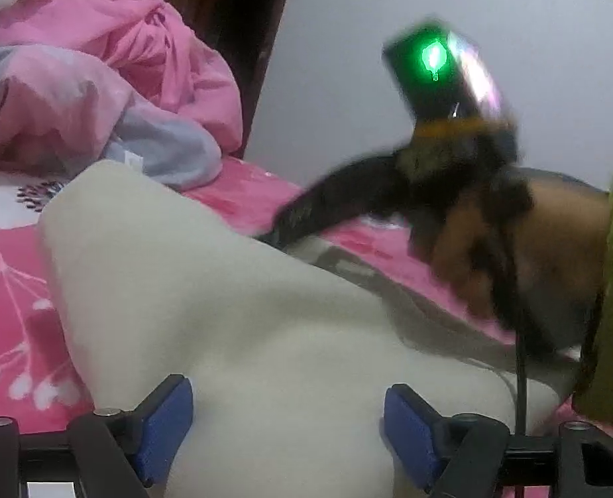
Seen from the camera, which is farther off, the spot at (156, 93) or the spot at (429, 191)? The spot at (156, 93).
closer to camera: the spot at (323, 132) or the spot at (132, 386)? The spot at (132, 386).
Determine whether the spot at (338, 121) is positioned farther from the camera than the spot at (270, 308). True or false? True.
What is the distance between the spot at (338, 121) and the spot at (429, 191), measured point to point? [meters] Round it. 1.75 m.
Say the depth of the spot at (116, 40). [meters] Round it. 0.83 m.
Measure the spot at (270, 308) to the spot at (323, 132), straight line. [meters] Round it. 1.85 m.
